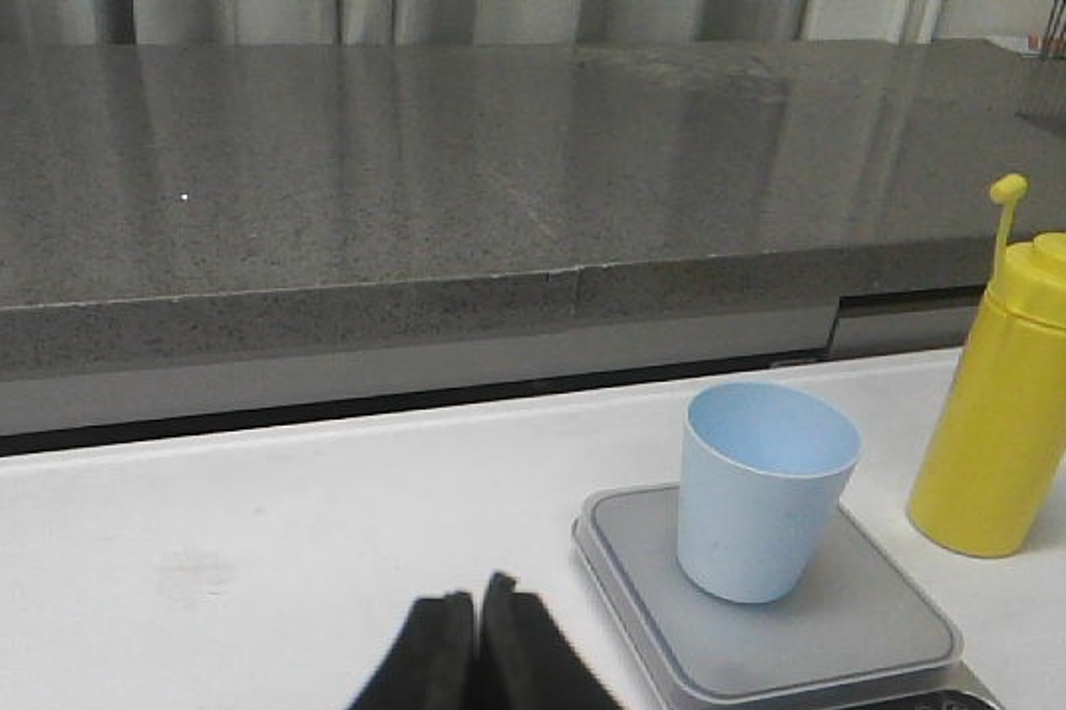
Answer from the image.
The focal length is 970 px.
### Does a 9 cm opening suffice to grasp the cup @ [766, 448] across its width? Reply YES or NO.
YES.

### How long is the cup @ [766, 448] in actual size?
I'd put the cup @ [766, 448] at 10.0 cm.

